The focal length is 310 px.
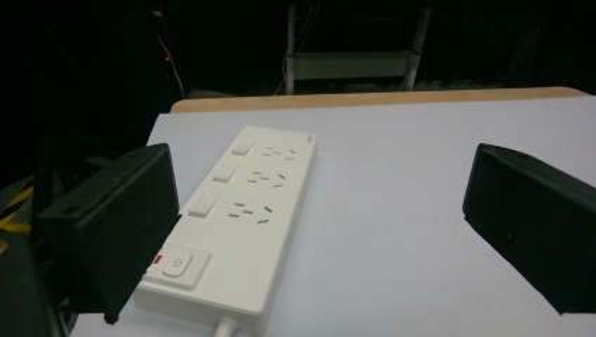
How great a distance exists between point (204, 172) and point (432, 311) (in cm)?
24.2

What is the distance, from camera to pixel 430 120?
0.454 meters

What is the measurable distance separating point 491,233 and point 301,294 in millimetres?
156

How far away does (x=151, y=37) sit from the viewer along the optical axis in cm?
125.3

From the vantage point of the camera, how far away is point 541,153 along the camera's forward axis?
386 mm

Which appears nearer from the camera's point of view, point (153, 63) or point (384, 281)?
point (384, 281)

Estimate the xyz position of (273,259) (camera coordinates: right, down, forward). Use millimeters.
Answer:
(-17, 62, 209)

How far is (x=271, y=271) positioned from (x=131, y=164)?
0.467 ft

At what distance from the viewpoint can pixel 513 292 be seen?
0.714 ft

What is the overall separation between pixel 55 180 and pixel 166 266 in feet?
4.361

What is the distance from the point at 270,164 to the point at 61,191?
1.325 meters

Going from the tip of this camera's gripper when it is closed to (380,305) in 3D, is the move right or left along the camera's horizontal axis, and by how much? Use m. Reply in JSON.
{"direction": "right", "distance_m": 0.046}

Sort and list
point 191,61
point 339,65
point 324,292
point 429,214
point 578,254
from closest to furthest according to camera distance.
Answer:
1. point 578,254
2. point 324,292
3. point 429,214
4. point 339,65
5. point 191,61

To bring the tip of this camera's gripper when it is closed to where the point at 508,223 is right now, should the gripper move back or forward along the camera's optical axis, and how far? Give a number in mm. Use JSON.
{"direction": "back", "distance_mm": 34}

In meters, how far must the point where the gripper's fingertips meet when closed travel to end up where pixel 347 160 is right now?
0.251

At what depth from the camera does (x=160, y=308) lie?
0.196 m

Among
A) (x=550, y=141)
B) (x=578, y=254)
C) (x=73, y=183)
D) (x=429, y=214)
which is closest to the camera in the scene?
(x=578, y=254)

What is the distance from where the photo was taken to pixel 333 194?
30.7 centimetres

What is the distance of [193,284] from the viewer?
0.187m

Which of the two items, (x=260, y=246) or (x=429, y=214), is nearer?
(x=260, y=246)

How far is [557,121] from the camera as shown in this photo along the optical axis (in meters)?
0.469

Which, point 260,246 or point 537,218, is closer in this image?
point 537,218

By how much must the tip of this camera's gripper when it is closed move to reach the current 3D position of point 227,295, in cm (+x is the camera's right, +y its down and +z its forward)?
(-5.3, 7.5, 7.3)

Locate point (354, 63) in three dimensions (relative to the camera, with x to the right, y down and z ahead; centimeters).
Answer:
(32.6, -60.3, 174.8)

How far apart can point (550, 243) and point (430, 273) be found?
18.1cm

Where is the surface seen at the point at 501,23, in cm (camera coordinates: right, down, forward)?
(139.0, -99.9, 207.1)

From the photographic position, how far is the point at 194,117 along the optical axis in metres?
0.426
